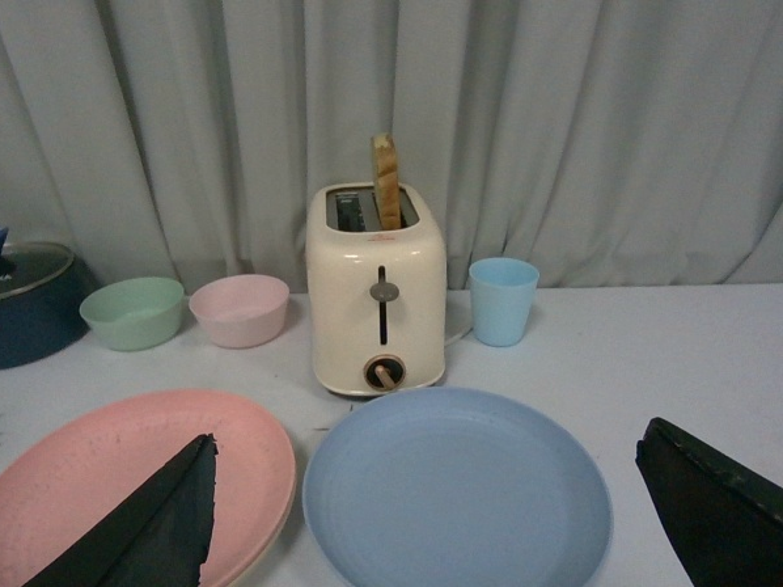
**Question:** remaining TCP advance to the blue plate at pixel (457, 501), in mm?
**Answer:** 204 mm

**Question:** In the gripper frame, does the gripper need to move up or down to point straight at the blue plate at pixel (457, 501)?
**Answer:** Down

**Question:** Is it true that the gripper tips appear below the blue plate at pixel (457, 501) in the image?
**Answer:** No

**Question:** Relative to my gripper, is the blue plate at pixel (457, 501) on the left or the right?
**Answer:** Right

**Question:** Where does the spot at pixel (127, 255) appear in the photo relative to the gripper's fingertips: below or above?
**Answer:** Above

